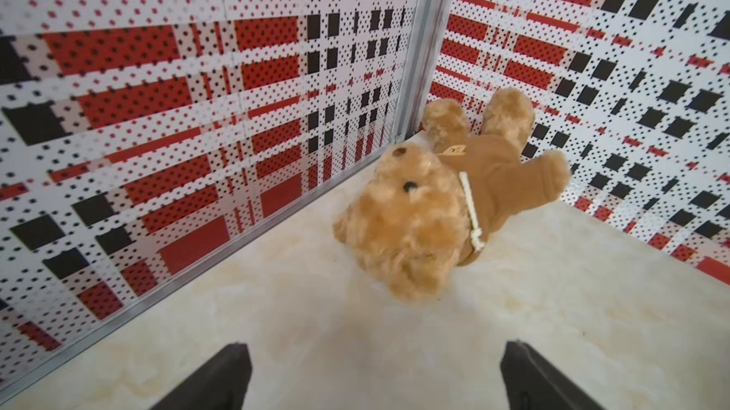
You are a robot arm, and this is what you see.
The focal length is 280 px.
Question: Is the separation between the brown teddy bear at <442, 197> and the tool tip below 7 cm? (Y/N)
Answer: N.

